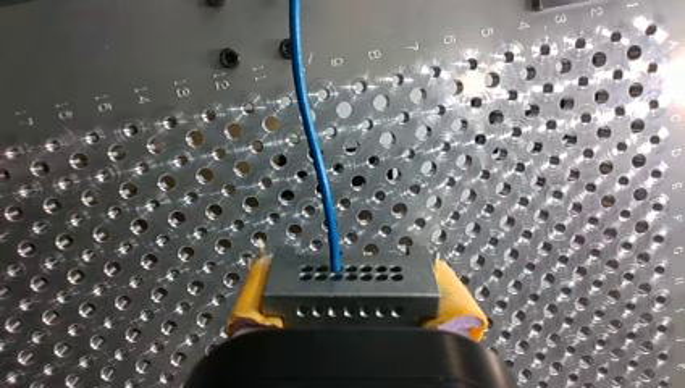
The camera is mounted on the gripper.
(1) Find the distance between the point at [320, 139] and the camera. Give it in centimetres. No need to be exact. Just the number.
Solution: 26
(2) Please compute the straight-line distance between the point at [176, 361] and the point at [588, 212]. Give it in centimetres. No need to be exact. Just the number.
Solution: 25
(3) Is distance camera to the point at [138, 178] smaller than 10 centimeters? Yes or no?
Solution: No.
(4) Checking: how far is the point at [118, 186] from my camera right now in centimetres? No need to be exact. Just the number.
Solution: 26
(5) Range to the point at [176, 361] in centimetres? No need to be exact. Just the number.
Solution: 28
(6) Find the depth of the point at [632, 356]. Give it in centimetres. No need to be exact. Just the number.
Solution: 31
